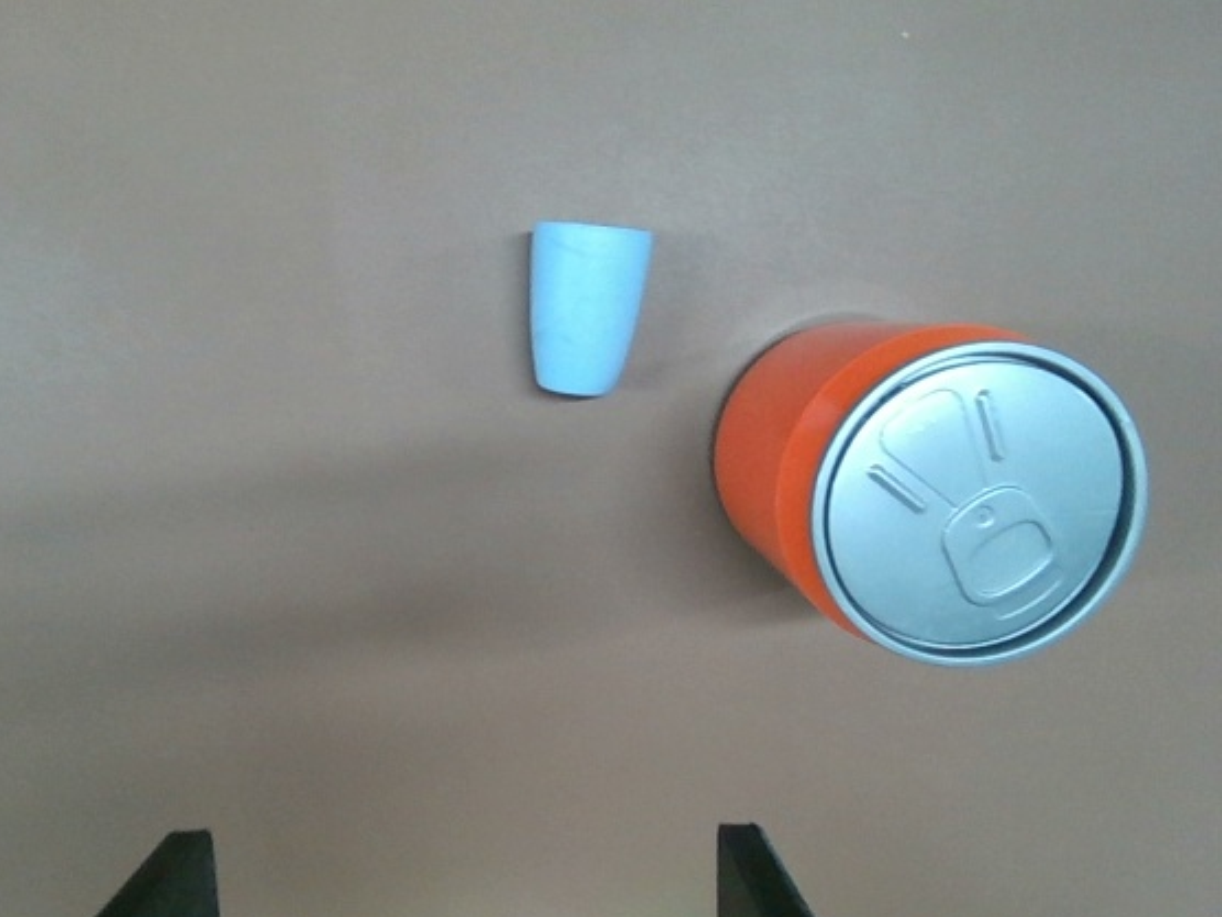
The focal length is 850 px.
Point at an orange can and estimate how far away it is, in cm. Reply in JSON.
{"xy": [941, 480], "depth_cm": 42.1}
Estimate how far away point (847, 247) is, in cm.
58.2
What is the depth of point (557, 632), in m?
0.657
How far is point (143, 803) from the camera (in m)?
0.703
